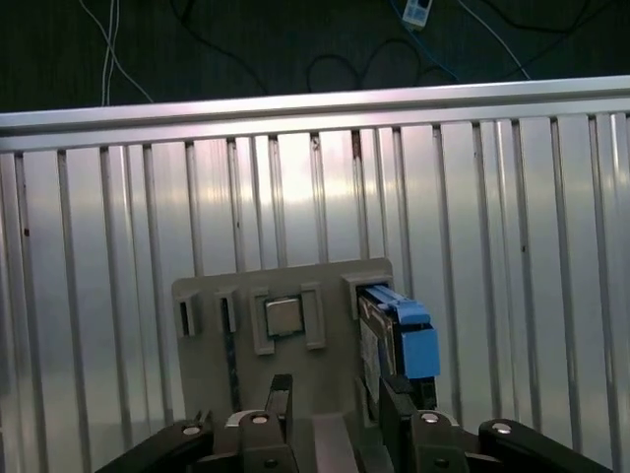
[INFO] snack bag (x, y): no snack bag in view
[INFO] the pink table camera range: no pink table in view
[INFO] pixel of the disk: (378, 344)
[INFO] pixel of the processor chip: (283, 317)
